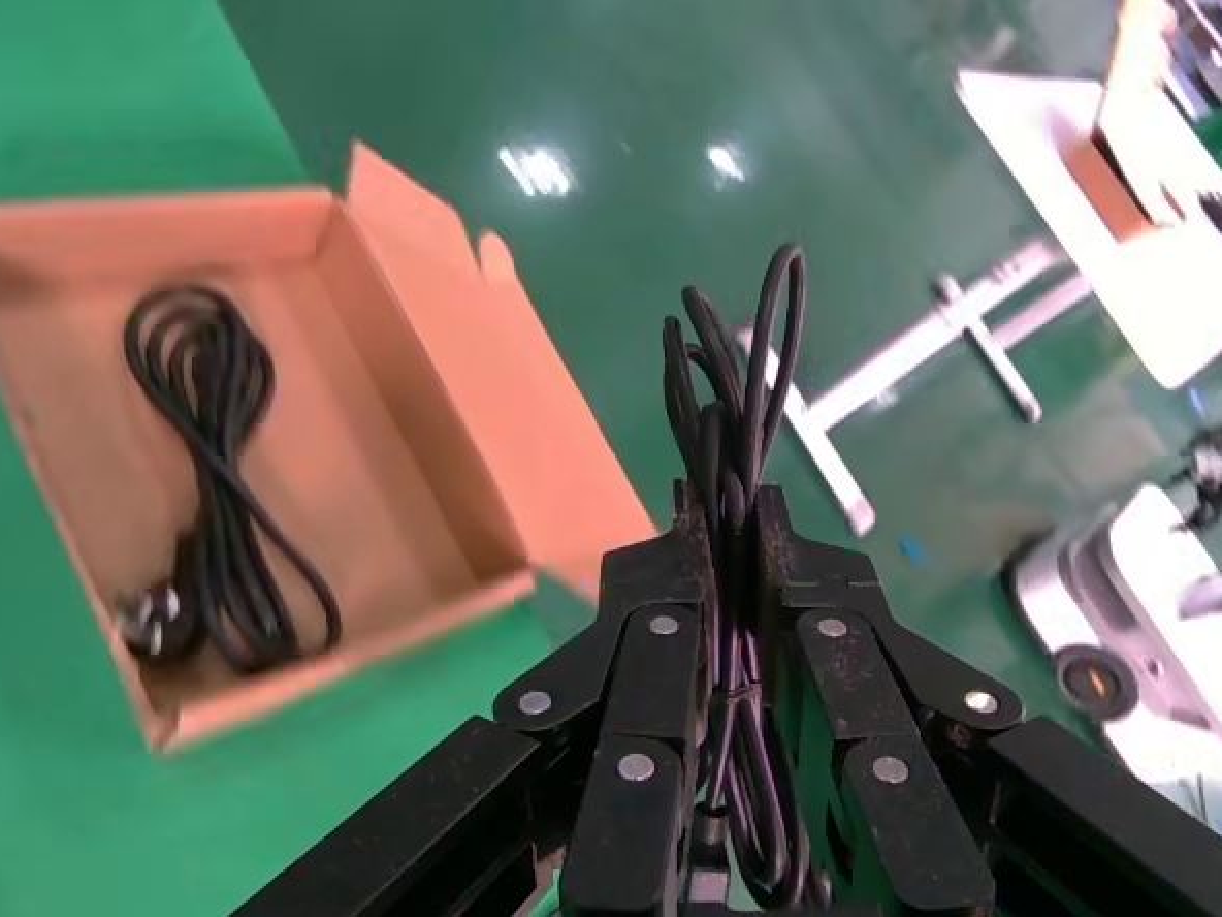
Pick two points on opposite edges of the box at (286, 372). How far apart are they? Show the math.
Actual span ≈ 24.6 cm
Endpoints: (211, 195), (404, 646)
Span in the image = sqrt((404 - 211)^2 + (646 - 195)^2) = 491 px
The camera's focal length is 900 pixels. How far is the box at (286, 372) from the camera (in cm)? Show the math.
Depth = focal length * actual span / span in the image = 900 * 24.6 / 491 = 45.1 cm
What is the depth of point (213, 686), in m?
0.399
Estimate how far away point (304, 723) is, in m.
0.402
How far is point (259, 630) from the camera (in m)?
0.411
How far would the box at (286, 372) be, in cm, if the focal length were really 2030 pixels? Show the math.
Depth = focal length * actual span / span in the image = 2030 * 24.6 / 491 = 101.7 cm
